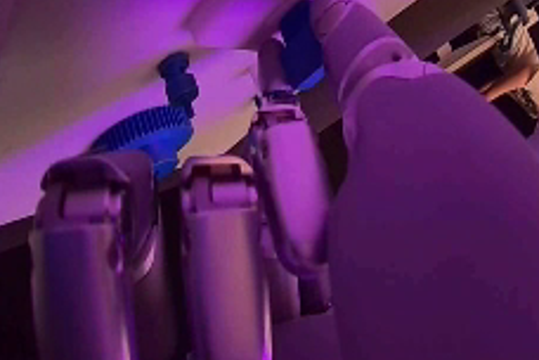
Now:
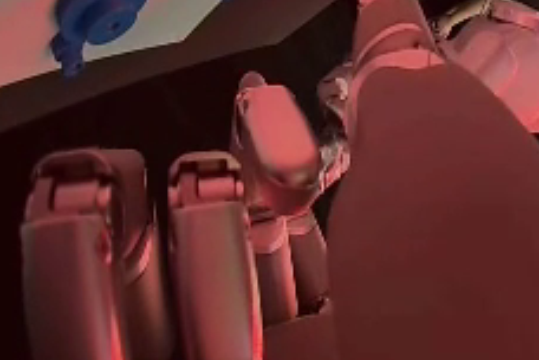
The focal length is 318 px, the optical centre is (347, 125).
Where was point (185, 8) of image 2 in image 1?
[228, 128]
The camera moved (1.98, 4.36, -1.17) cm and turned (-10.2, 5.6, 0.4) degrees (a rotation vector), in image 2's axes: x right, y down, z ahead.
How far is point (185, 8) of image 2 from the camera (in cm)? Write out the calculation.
Same point in image 1: (228, 128)
Lens distortion: too large to triangulate
Estimated depth ~ 26.7 cm
